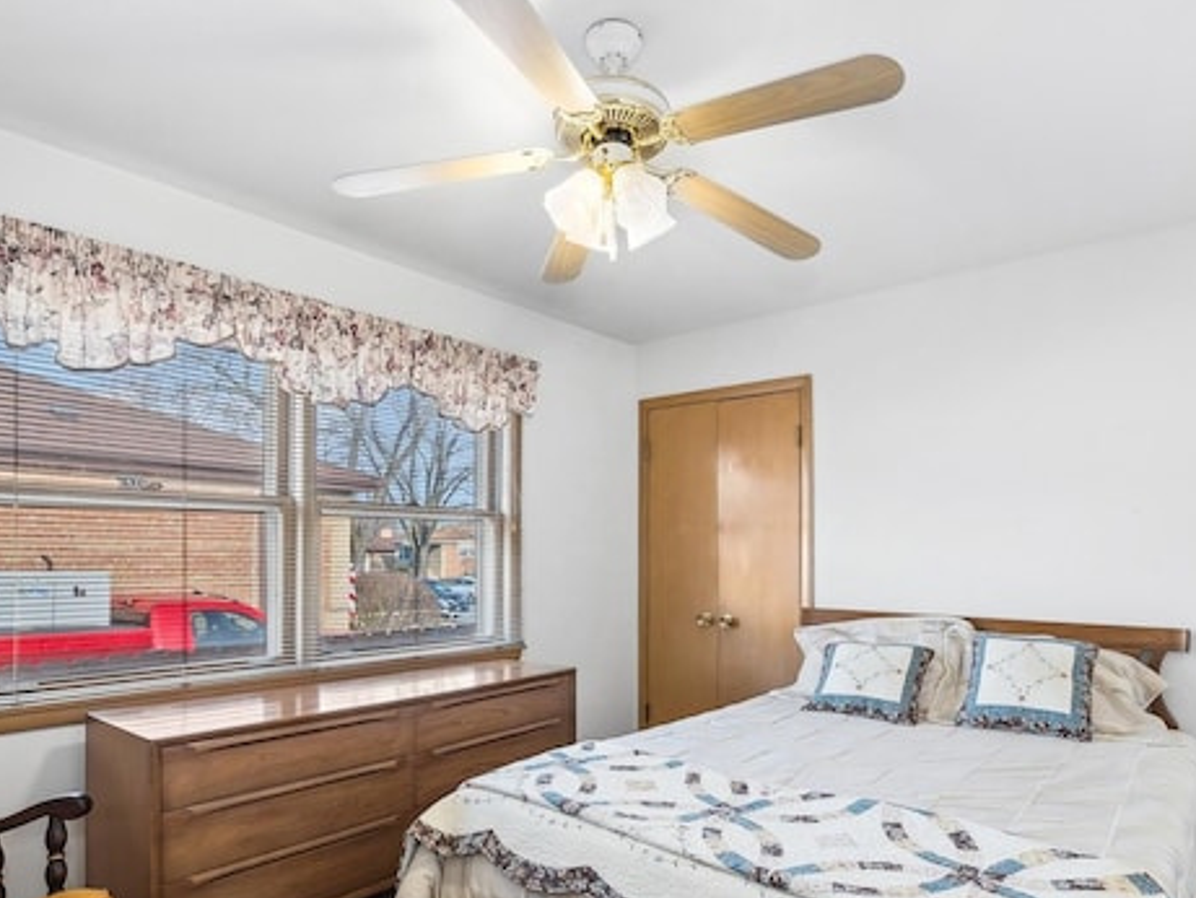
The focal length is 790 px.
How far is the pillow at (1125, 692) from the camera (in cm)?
282.0
